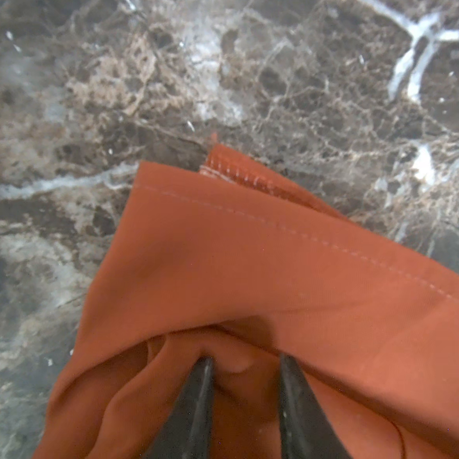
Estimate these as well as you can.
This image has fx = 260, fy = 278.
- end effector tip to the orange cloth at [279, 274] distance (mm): 36
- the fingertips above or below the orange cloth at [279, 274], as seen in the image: below
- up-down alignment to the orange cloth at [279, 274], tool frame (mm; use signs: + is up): 31
